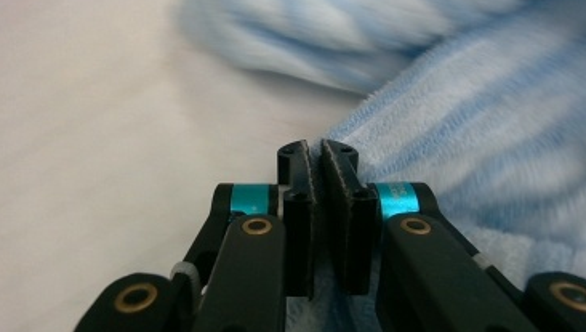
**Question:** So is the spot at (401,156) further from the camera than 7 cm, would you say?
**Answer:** yes

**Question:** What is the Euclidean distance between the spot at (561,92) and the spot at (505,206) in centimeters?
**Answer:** Looks like 4.5 cm.

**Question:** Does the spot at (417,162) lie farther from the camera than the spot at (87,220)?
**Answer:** no

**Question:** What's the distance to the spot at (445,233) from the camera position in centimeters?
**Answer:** 7.1 cm.

